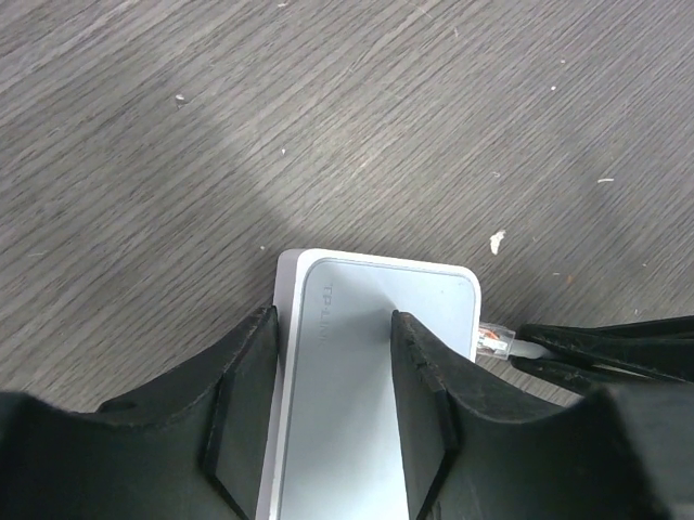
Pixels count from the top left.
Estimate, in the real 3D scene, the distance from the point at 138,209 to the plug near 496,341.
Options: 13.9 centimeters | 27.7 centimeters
13.9 centimeters

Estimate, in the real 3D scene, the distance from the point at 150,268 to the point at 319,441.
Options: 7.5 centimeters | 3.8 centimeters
7.5 centimeters

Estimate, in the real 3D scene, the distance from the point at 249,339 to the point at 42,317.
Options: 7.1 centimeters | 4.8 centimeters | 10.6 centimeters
7.1 centimeters

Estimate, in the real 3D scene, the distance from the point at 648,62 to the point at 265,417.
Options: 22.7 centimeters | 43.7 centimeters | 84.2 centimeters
22.7 centimeters

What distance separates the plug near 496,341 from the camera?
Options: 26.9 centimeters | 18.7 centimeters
18.7 centimeters

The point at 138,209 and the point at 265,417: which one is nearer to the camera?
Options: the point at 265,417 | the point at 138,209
the point at 265,417

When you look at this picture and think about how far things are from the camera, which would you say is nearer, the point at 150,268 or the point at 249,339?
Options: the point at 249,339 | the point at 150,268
the point at 249,339

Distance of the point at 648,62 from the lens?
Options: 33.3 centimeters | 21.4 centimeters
21.4 centimeters

